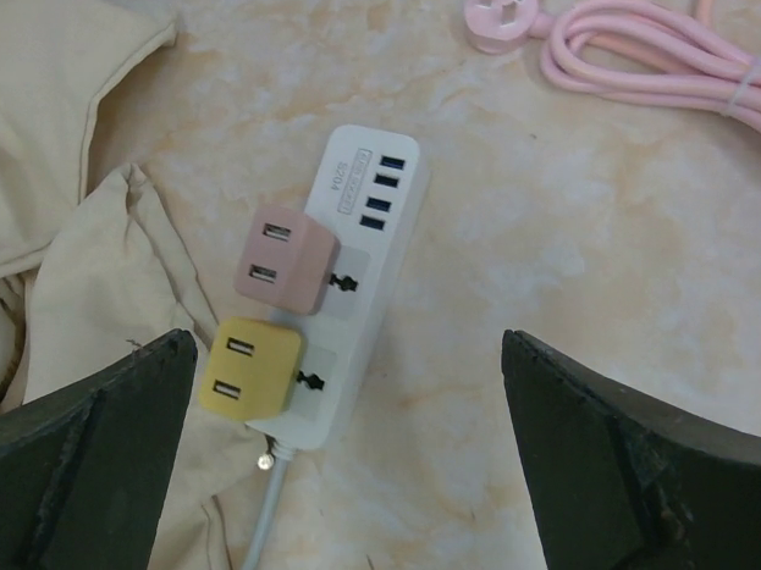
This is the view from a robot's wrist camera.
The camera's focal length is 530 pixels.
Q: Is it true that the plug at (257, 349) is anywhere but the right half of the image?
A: yes
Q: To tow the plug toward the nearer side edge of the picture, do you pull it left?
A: yes
